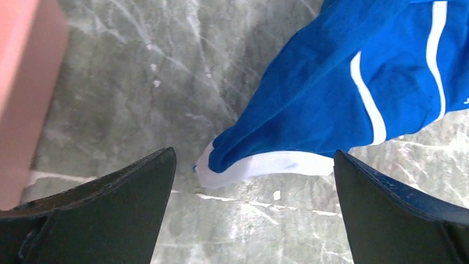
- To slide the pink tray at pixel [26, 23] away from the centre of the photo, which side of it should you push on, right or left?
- right
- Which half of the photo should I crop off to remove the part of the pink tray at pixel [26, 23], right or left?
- left
